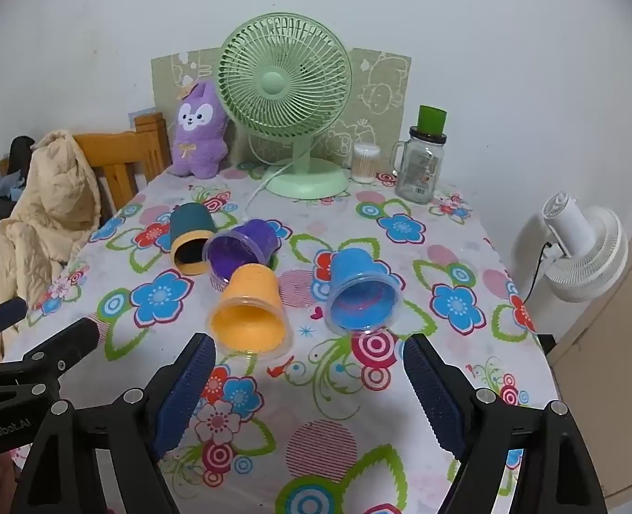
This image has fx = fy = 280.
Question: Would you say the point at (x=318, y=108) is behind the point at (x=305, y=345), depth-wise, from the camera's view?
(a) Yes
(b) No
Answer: a

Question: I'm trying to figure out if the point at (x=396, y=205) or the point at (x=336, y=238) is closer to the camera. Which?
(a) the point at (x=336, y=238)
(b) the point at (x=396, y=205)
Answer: a

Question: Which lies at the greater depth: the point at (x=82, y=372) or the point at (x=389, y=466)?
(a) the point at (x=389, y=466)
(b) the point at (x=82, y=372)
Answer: b

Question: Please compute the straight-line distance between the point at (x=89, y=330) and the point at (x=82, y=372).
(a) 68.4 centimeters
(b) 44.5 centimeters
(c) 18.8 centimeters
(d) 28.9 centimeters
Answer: c

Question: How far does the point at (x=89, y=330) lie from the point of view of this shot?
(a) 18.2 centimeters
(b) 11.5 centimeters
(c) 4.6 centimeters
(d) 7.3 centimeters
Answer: b

